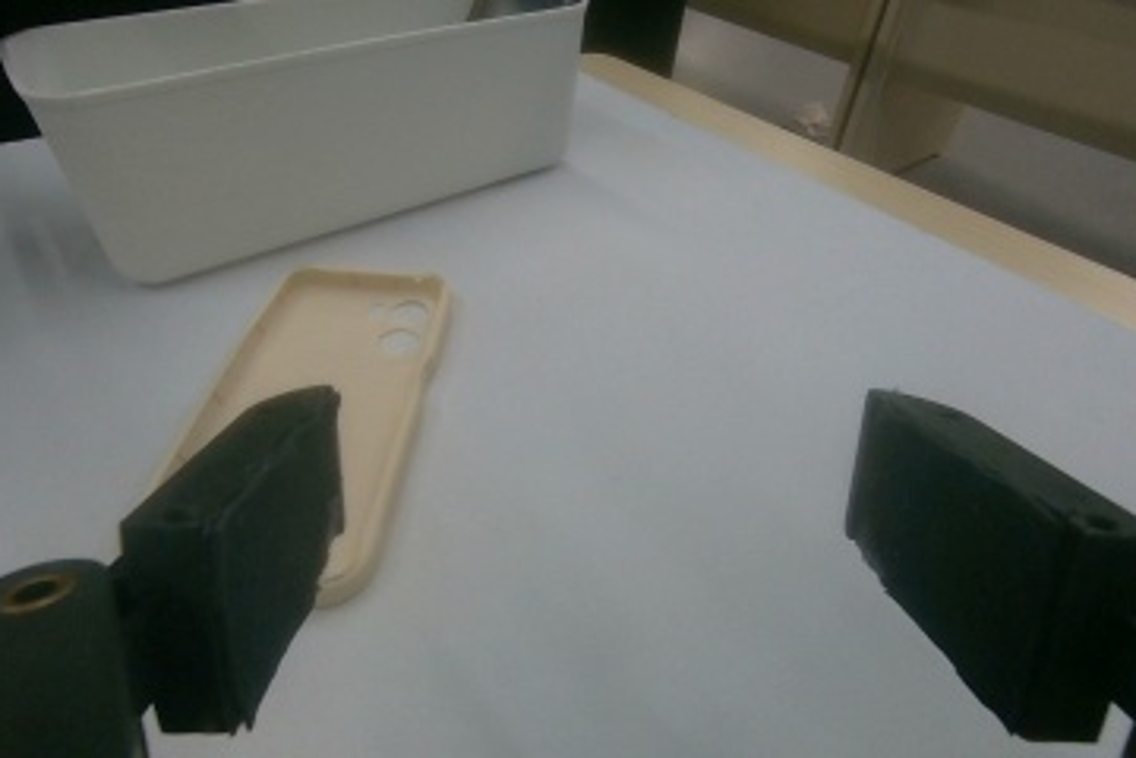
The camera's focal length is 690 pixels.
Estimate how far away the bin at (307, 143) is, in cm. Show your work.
Actual size ≈ 25.4 cm
Edge pixels: (58, 160), (572, 93)
Apparent size = √((572 - 58)² + (160 - 93)²) = 518 px
Distance = focal length × actual size / apparent size = 690 × 25.4 / 518 = 33.8 cm
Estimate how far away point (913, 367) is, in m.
0.297
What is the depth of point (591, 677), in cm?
19.5
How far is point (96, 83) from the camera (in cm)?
34.0
